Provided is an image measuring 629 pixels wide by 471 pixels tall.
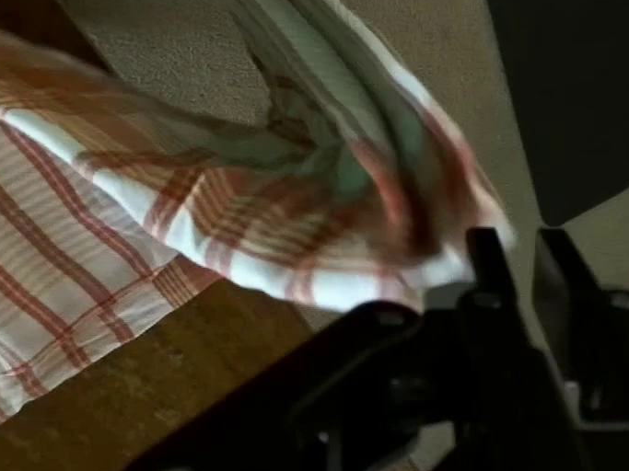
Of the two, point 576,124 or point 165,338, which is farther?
point 576,124

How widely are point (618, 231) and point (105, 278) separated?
4.698 feet

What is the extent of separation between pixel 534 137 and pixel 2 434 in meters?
1.172

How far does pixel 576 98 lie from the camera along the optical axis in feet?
4.426

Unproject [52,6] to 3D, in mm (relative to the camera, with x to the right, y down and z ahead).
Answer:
(-135, -120, 365)

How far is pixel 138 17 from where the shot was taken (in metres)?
1.105

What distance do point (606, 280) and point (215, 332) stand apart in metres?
1.388

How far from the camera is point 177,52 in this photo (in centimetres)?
114.3

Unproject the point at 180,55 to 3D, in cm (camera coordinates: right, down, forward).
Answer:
(-22.0, -30.1, 114.5)

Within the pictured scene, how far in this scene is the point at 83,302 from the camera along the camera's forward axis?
0.380 m

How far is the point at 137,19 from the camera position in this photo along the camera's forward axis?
3.631 feet

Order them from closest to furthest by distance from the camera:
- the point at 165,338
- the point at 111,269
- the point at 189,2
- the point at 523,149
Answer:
the point at 111,269, the point at 165,338, the point at 189,2, the point at 523,149

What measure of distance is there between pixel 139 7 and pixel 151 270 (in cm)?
83.6

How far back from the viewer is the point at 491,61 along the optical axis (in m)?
1.274

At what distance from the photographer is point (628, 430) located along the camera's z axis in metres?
0.093

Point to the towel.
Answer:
[313,229]

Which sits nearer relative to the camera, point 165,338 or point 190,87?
point 165,338

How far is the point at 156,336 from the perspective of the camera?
0.448 meters
